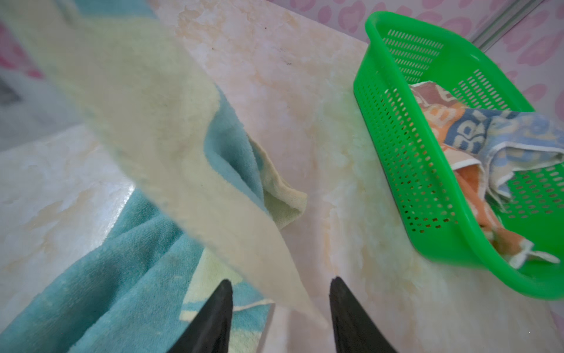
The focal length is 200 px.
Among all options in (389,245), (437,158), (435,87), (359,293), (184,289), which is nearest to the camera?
(184,289)

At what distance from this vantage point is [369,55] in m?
0.29

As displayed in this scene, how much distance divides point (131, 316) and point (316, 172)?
0.22 m

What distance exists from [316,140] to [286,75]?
0.412 ft

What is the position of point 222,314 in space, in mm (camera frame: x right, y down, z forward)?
(-23, 51, 78)

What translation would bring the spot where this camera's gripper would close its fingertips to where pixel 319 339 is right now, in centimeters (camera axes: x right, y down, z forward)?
(3.8, 9.4, 9.3)

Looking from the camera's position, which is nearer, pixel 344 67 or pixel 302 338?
pixel 302 338

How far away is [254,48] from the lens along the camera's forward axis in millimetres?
342

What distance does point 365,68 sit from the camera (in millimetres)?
310

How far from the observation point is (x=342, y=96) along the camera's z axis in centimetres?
35.2

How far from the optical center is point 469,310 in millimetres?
243

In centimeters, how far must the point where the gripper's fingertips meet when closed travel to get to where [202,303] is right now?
10.3

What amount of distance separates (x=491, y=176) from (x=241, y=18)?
468 millimetres

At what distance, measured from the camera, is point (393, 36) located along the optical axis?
1.080 ft

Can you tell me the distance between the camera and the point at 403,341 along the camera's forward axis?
0.680 feet

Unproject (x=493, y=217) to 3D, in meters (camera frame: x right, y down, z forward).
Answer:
(0.234, 0.043, 0.216)

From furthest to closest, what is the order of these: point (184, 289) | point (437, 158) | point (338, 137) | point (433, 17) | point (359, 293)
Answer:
point (433, 17), point (338, 137), point (359, 293), point (437, 158), point (184, 289)

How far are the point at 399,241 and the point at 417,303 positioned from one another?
65 mm

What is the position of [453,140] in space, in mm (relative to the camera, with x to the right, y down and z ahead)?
(265, -51, 302)

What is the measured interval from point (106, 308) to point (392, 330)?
0.867 ft

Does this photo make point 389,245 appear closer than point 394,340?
No

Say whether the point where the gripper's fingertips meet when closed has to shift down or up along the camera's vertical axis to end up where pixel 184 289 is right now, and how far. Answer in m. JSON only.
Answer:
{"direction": "down", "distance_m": 0.039}

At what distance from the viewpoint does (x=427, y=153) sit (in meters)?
0.20

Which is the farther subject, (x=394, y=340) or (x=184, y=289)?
(x=394, y=340)

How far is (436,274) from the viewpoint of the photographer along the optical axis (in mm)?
251

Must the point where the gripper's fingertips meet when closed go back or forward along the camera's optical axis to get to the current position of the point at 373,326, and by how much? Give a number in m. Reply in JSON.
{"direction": "back", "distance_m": 0.029}

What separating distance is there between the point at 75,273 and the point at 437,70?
0.58 m
